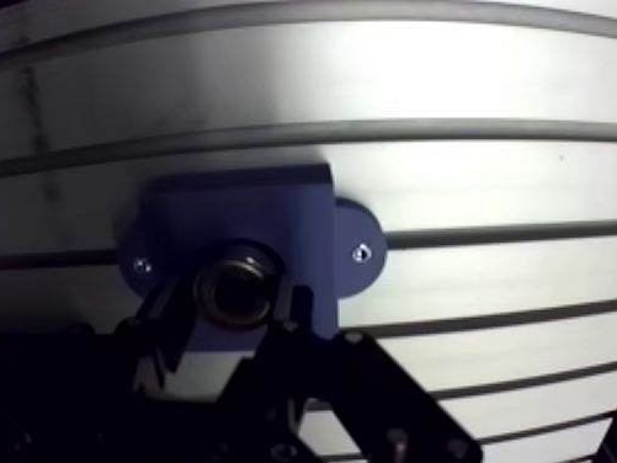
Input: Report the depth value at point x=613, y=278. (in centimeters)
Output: ~21.9 centimeters
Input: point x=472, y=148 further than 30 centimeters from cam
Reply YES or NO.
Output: NO
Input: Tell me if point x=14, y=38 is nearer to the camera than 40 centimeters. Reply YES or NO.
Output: YES
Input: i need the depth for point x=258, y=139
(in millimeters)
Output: ~193 millimeters
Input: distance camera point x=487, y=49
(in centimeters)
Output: ~17.2 centimeters
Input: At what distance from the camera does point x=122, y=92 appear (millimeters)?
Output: ~178 millimeters
